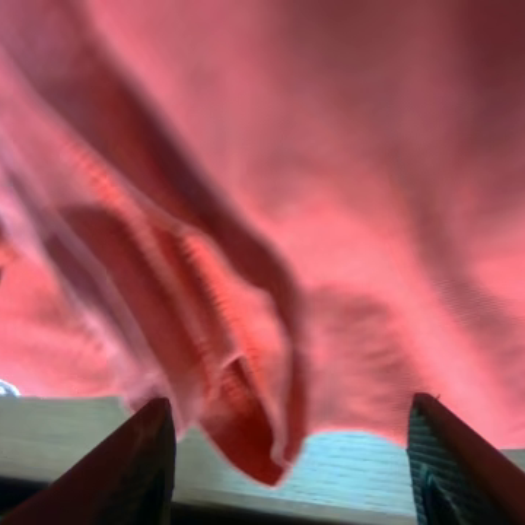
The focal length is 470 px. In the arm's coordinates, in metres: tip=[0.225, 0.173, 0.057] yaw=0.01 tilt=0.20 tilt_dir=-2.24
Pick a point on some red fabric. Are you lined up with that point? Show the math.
Red fabric: at (359, 203)
Where the gripper would land: (316, 258)
Gap right in the image ~ 0.012 m
Gap up in the image ~ 0.019 m
Image right, in the arm's axes = (cos(yaw), sin(yaw)) = (cos(0.01), sin(0.01)) = (1.000, 0.010)
Image up, in the arm's axes = (-sin(yaw), cos(yaw)) = (-0.010, 1.000)
Move = gap right * image right + gap up * image up = 0.012 * (1.000, 0.010) + 0.019 * (-0.010, 1.000) = (0.012, 0.019) m
Goal = tip + move = (0.225, 0.173) + (0.012, 0.019) = (0.237, 0.192) m
Distance to move = sqrt(0.012**2 + 0.019**2) = 0.022 m
Lined up (within 0.02 m)? 0.022 >= 0.02, so no
